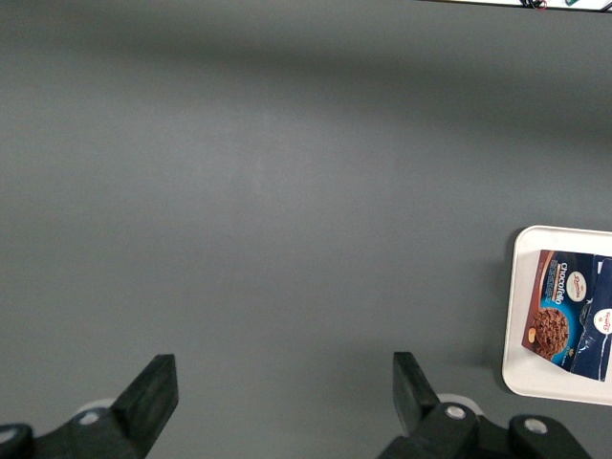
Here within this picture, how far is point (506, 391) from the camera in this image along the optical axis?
53.8 cm

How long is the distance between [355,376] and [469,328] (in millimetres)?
179

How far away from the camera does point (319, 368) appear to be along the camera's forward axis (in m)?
0.545

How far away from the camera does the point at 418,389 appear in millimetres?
117

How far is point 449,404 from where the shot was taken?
0.106 meters

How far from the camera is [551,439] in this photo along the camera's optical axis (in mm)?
89

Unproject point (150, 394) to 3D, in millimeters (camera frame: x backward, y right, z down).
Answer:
(-126, -54, 55)

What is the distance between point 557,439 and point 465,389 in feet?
1.692

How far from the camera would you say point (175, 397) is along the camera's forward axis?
0.503ft

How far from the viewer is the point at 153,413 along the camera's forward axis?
0.420 feet

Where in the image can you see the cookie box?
[572,315]

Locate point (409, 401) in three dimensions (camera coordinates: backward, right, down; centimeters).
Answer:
(-12.0, 3.3, 5.4)

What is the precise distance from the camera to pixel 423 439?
8.7cm
